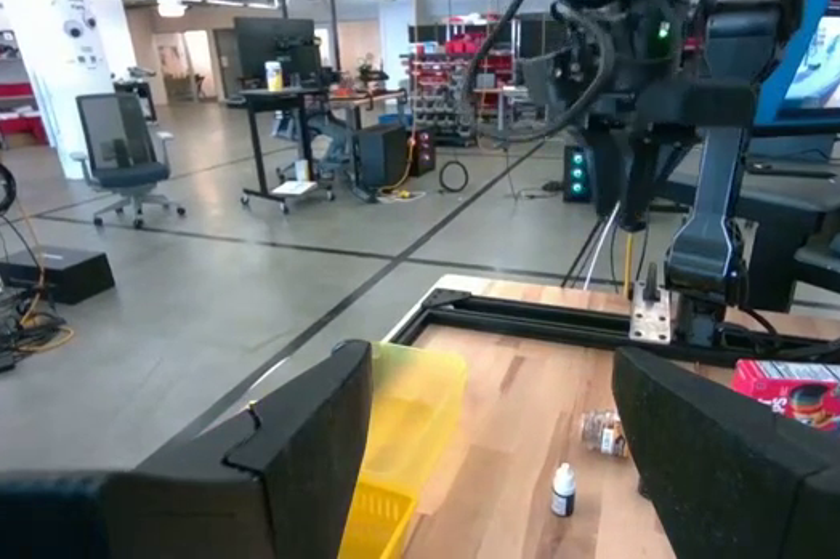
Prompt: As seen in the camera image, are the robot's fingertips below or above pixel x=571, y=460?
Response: above

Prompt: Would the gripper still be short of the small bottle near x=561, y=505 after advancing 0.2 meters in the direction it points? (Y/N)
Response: Y

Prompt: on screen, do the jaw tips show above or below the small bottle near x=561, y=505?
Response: above

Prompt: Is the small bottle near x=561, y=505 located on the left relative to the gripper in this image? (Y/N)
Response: N

